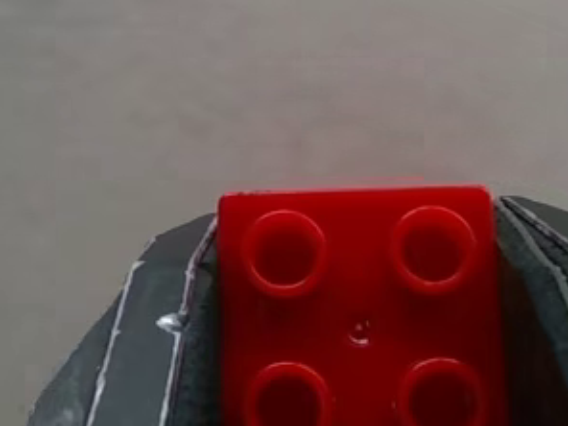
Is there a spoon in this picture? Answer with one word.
No
Give me the range from the camera to the surface at (212, 25). I need it in centimeters.
13.2
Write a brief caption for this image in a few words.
Red block between dark gripper fingers
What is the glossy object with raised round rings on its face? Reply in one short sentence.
It looks like a red plastic toy building block.
Could you estimate how far the red cube seen at (361, 334) is from the camera in centimeters?
8.4
